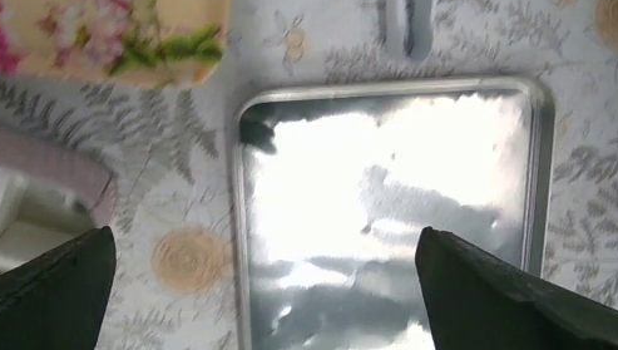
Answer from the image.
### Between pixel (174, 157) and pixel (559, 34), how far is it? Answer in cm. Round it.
Roughly 23 cm

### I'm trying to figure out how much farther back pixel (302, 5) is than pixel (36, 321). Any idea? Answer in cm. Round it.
Roughly 18 cm

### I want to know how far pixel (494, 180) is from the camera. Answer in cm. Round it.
Roughly 33 cm

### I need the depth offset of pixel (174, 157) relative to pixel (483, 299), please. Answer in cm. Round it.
Roughly 18 cm

